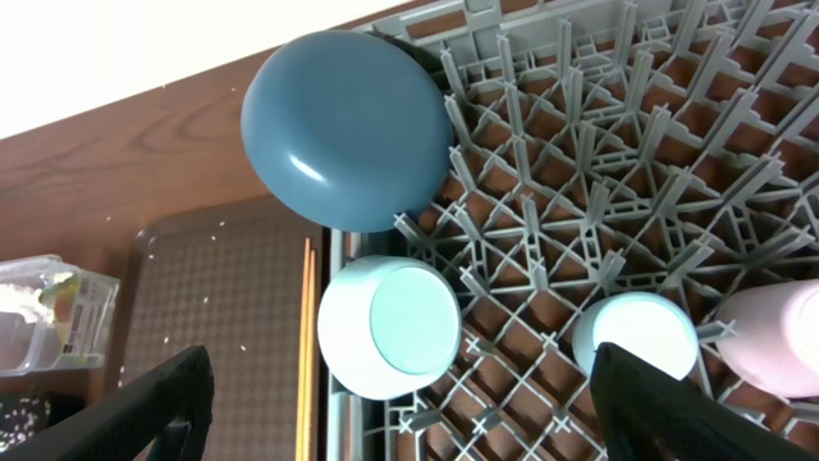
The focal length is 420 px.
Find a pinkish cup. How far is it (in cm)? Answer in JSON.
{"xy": [772, 352], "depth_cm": 24.1}
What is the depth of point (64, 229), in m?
0.637
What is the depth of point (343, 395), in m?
0.317
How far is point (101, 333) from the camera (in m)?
0.510
